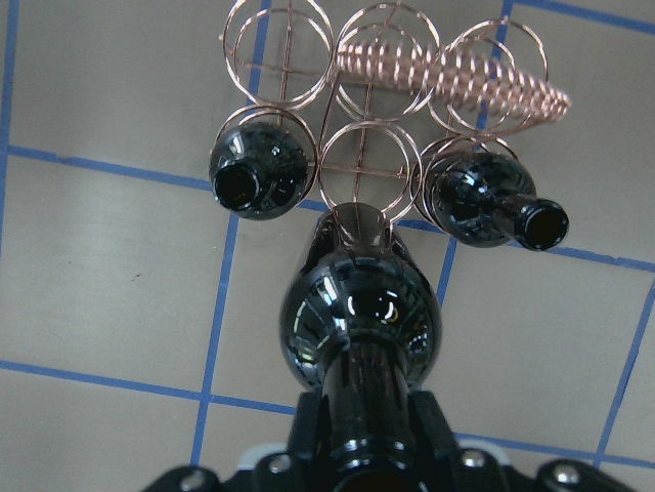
[request] How far back from the lens is pixel (400, 114) in centimetres? Digits only.
[reply] 49.0
[request] Guess how far pixel (166, 46) is from the lens. [centimetres] Digits only.
[reply] 47.0
[request] If you stretched a string from pixel (267, 373) straight to pixel (530, 140), how long would it be in centimetres? Digits only.
[reply] 38.5
[request] How far back from pixel (234, 162) is pixel (510, 50) along the optical axis in centimetres? Digits only.
[reply] 23.5
